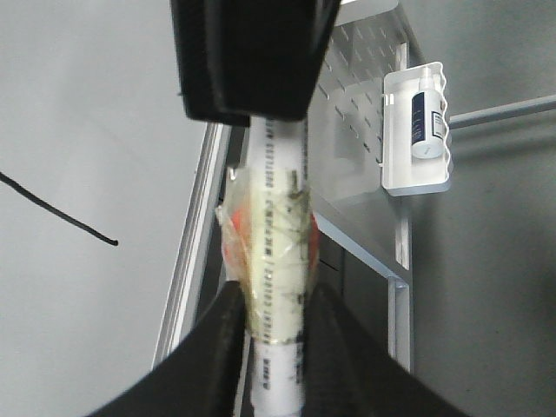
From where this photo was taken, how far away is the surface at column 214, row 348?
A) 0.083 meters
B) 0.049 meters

A

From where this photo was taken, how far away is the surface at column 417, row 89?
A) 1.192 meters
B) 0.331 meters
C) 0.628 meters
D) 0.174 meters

C

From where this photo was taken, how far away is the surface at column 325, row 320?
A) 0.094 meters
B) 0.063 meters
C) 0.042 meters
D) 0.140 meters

A

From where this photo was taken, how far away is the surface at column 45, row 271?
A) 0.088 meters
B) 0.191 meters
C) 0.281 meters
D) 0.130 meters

C

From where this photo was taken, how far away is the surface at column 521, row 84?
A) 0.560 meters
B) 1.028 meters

B

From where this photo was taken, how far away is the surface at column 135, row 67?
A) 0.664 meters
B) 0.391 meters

B

